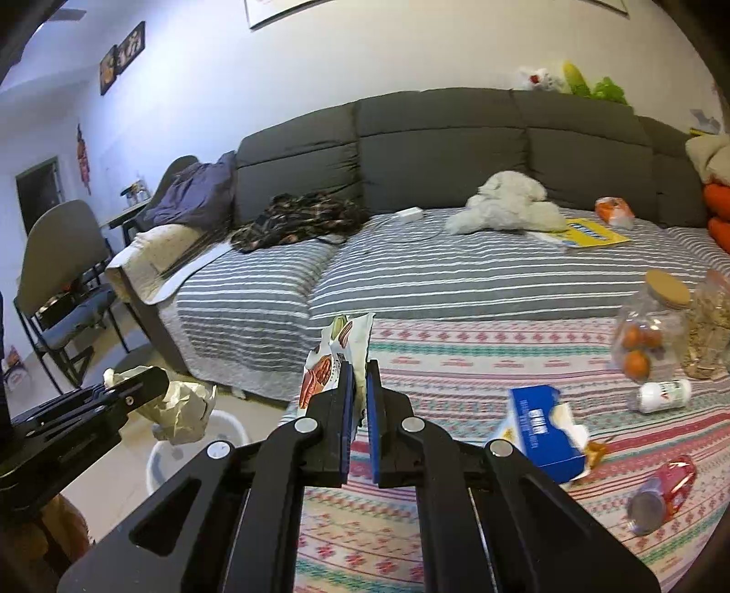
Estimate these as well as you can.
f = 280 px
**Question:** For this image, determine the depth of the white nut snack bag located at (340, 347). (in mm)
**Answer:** About 139 millimetres.

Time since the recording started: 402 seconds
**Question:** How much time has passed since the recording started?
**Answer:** 402 seconds

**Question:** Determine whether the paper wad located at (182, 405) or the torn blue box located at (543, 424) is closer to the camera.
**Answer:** Should be the paper wad.

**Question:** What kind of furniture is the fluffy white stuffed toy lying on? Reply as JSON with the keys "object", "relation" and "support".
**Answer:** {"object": "fluffy white stuffed toy", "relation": "on", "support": "sofa"}

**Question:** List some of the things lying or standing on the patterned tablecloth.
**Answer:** Blue box, drink can, glass jars, small white bottle

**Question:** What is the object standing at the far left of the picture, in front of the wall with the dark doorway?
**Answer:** It is a grey chair with dark legs.

